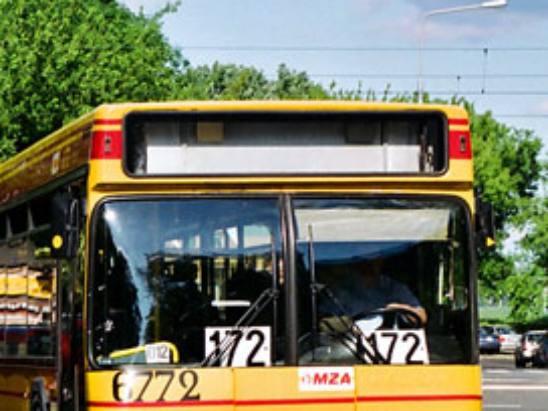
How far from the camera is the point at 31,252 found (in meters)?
16.3

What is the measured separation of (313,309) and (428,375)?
0.85m

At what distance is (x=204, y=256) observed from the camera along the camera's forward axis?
546 inches

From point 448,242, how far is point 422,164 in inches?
22.7

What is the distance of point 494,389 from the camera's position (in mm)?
47781

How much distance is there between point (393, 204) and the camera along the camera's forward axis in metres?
14.1

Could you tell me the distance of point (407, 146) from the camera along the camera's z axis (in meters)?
14.3

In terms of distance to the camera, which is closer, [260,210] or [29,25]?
[260,210]

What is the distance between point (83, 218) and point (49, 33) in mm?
55743

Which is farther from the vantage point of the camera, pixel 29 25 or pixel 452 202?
pixel 29 25

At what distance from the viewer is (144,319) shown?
13.7m

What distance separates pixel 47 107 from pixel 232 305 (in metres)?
55.5

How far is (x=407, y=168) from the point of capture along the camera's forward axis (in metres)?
14.3

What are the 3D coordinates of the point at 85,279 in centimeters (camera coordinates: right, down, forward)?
(-117, 46, 1383)

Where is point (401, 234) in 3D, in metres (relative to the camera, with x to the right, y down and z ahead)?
(0.81, 0.18, 14.04)

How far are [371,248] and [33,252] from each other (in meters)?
3.23

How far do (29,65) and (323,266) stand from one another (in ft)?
181

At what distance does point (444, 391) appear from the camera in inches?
552

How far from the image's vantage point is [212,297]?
1380 cm

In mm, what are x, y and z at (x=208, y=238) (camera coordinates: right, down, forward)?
(-410, 208, 13927)

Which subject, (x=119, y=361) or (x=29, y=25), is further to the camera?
(x=29, y=25)
